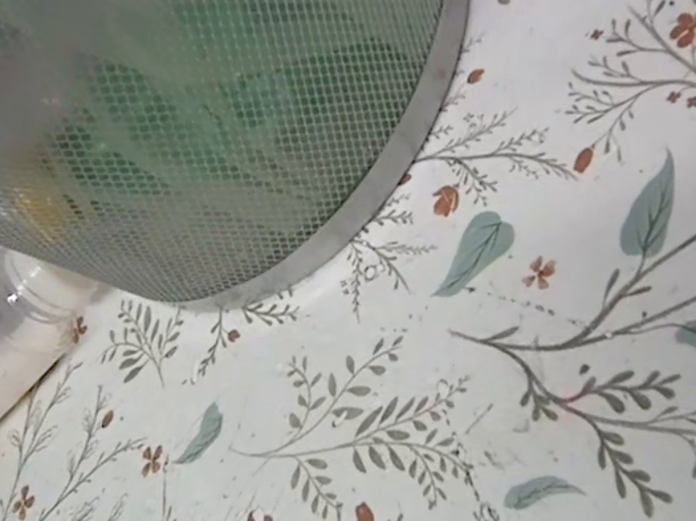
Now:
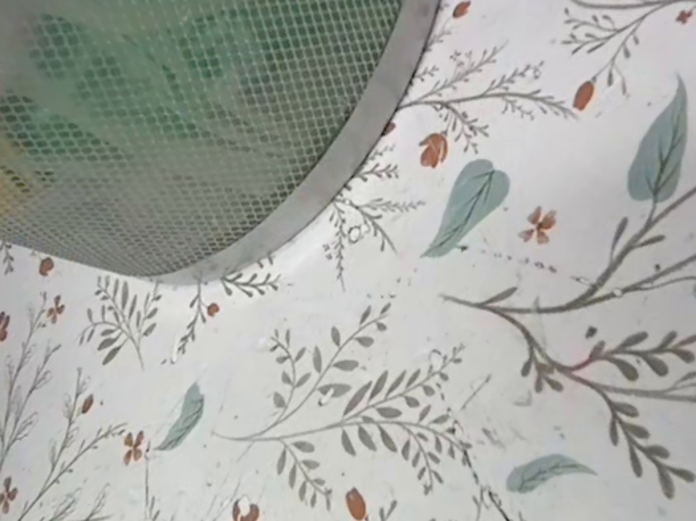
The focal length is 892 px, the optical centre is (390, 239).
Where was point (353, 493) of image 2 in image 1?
[362, 507]
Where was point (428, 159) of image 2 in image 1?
[441, 209]
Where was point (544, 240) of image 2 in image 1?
[544, 286]
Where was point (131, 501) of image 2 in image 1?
[148, 510]
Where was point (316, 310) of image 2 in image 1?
[332, 340]
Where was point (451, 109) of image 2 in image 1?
[463, 165]
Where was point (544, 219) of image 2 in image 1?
[544, 267]
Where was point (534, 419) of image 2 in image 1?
[531, 444]
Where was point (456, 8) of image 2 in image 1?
[471, 75]
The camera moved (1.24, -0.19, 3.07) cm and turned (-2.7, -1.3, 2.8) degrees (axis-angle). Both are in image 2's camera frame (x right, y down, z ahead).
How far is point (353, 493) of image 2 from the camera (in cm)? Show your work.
Same point in image 1: (362, 507)
Lens distortion: small, but non-square pixels can throw off triangulation
Depth ≈ 26.3 cm
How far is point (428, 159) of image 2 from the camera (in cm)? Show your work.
Same point in image 1: (441, 209)
Lens distortion: small
With the camera's turn undone = (441, 209) rotated by (2.7, 1.3, -2.8) degrees = (459, 164)
Disparity in x = 459 - 428 = 31 px
Pixels from centre = 459 - 390 = 69 px
Depth = (focal length * move right - pixels from centre * move ahead) / disparity = (892 * 1.24 - 69 * 3.07) / 31 = (1106.08 - 211.83) / 31 = 894.25 / 31 = 28.8 cm
